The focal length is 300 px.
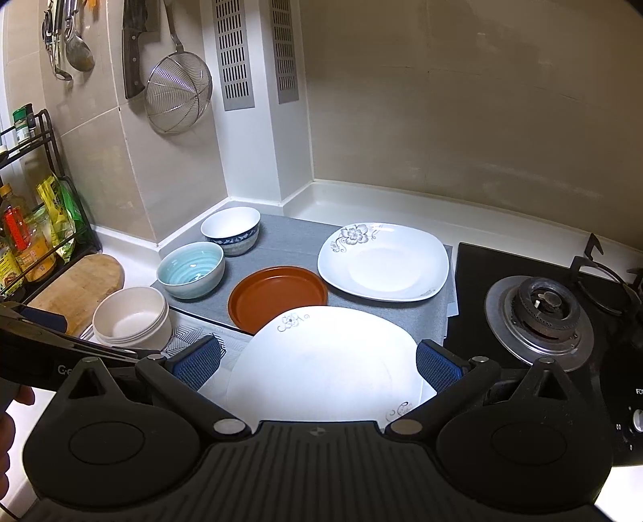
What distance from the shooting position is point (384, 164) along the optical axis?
0.64 m

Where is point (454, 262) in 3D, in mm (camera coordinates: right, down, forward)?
(241, -13, 510)

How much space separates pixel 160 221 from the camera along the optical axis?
20.52 inches

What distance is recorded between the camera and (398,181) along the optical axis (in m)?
0.65

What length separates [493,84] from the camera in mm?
436

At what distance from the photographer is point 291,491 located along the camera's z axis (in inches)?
1.56

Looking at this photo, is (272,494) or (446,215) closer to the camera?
(272,494)

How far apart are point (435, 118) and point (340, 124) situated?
215 millimetres

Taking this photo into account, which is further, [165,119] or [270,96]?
[270,96]

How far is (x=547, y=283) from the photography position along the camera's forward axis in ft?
1.26

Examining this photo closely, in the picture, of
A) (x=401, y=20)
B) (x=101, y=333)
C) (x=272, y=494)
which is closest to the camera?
(x=272, y=494)

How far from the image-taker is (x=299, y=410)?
0.30 m

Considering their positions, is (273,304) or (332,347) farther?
(273,304)

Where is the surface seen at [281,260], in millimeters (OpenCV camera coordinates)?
(-75, -17, 546)

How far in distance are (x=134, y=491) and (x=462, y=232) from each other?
66.4 cm

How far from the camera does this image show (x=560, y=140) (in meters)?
0.43

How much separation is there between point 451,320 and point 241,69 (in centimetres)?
58.6

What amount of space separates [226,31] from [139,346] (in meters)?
0.59

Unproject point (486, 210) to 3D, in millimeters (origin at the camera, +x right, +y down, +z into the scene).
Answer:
(355, -127, 574)

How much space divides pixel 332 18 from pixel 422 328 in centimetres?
63.3

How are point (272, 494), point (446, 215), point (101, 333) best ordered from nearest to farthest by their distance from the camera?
point (272, 494)
point (101, 333)
point (446, 215)

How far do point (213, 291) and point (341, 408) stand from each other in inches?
11.71

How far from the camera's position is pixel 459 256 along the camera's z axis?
0.52 metres
